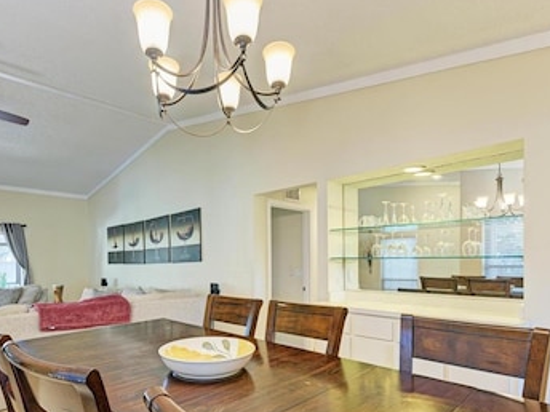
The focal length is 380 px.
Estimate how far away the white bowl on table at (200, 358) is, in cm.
135.6
